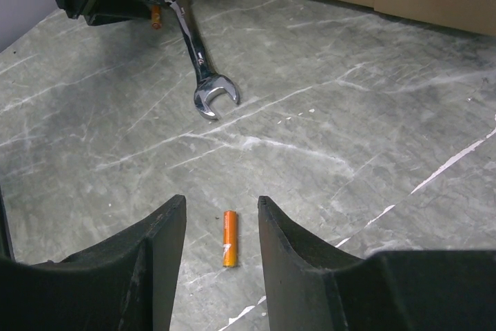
remaining TCP advance to the orange battery @ 229,220:
3.8 centimetres
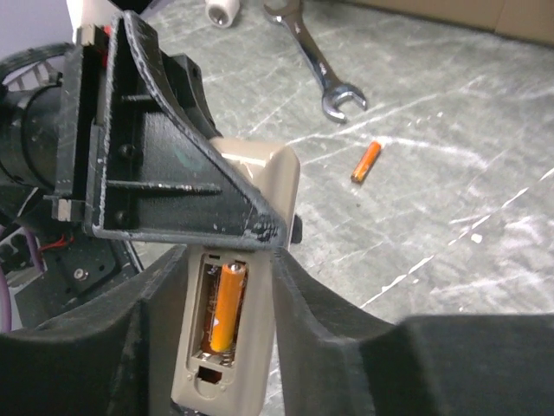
remaining TCP advance to the steel wrench @ 341,91:
26.7 centimetres
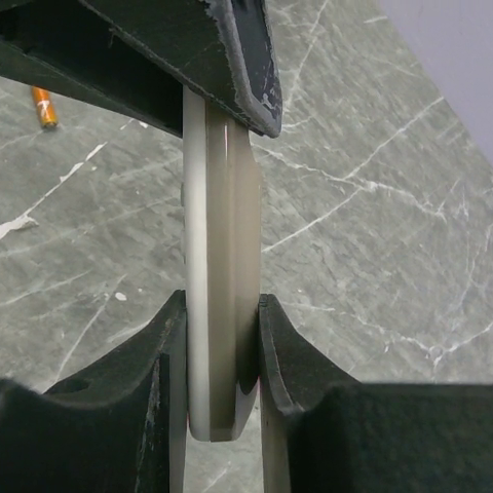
remaining TCP advance to the orange battery @ 48,113:
18.7 centimetres
